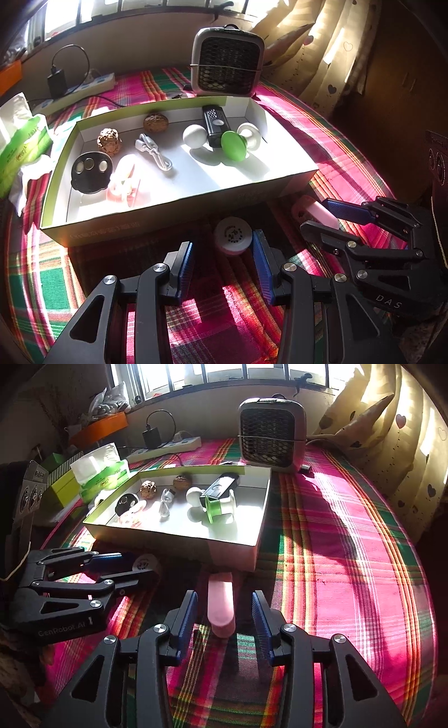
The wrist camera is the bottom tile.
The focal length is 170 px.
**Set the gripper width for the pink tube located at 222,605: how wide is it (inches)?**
0.7

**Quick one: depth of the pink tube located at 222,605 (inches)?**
4.2

